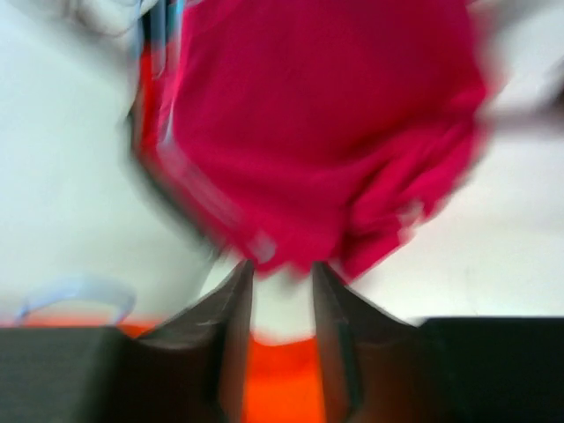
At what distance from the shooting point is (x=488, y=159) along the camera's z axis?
1.406 ft

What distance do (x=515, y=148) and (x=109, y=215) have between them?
0.812 meters

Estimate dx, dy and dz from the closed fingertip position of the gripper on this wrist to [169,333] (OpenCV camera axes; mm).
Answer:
(-23, 2, -76)

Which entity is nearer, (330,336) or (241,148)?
(330,336)

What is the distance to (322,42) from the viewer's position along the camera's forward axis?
355 millimetres

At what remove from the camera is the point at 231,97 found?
32.7 centimetres

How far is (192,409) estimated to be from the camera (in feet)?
0.188

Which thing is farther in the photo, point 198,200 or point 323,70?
point 198,200

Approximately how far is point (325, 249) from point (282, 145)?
0.127 meters

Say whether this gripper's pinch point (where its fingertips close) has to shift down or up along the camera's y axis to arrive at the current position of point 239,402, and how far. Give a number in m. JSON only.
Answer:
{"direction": "down", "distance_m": 0.026}

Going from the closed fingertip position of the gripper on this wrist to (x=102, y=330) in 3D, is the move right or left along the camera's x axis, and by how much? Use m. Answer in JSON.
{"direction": "left", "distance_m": 0.016}

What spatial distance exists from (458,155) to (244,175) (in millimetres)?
280

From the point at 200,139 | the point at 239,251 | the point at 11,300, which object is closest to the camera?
the point at 200,139

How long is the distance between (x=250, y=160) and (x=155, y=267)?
2.096ft

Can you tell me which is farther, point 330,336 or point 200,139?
point 200,139

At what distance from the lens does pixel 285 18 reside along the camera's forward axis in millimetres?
325

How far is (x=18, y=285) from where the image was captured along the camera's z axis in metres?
0.738

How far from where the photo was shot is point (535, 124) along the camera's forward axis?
1.327 feet

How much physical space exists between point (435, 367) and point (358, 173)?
1.441 feet

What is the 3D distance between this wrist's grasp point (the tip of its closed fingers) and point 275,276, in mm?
499

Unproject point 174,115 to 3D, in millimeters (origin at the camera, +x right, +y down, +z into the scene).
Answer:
(-102, -89, 313)

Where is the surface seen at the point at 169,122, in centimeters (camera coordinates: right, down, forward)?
(-10.7, -8.5, 31.8)

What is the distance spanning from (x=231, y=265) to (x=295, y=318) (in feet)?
0.878

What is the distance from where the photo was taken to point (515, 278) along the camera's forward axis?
1.139 feet

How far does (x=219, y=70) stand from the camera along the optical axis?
0.313 meters

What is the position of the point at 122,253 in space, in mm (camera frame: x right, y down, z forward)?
(-402, 96, 844)

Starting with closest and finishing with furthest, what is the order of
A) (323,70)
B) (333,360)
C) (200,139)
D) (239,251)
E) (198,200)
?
(333,360) → (200,139) → (323,70) → (198,200) → (239,251)
